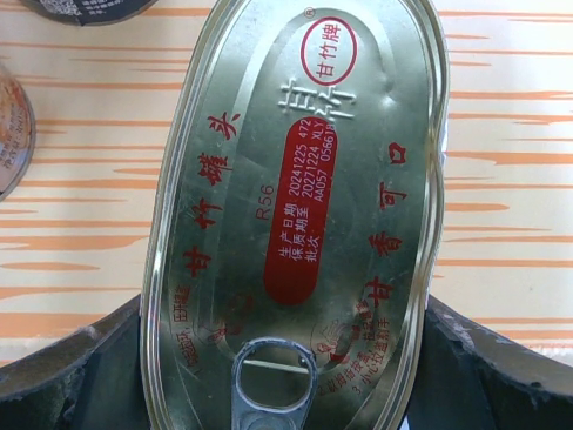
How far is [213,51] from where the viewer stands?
0.376 ft

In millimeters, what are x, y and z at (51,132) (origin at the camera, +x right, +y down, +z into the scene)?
(-84, -30, 165)

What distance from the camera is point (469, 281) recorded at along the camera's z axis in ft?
0.52

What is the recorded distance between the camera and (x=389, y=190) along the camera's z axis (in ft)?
0.36

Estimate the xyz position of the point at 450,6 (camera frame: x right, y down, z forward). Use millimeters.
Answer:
(62, -79, 174)

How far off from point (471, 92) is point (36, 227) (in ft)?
0.54

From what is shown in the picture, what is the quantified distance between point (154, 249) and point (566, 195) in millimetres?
146

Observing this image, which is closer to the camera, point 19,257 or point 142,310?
point 142,310

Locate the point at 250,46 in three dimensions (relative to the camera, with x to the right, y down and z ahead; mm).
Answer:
(-9, -42, 115)

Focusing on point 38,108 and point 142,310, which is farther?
point 38,108

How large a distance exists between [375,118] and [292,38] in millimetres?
29

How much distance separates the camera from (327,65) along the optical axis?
0.11 m

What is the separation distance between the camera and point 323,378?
0.331ft

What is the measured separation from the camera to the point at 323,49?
0.376 feet

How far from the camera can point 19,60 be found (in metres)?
0.17

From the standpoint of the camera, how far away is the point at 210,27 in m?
0.12

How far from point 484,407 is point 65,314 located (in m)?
0.14

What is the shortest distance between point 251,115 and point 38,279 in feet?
0.33

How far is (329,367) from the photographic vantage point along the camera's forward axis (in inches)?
3.99

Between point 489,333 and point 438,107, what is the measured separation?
0.178 ft

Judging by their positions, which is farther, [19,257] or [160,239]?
[19,257]
